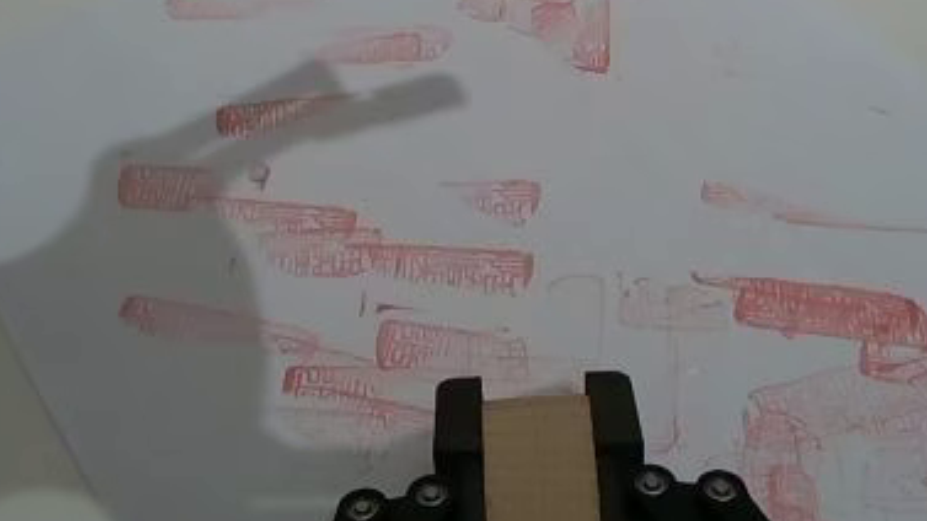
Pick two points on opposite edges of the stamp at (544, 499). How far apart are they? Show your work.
Actual size ≈ 1.7 cm
Opposite edges: (485, 503), (598, 497)
Apparent size = sqrt((598 - 485)^2 + (503 - 497)^2) = 113 px
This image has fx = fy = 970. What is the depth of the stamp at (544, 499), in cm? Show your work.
Depth = focal length * actual size / apparent size = 970 * 1.7 / 113 = 14.6 cm
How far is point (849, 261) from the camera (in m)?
0.216
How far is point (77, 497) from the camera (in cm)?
18.1
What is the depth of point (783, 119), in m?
0.239
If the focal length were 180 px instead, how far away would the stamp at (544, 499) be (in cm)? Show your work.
Depth = focal length * actual size / apparent size = 180 * 1.7 / 113 = 2.7 cm
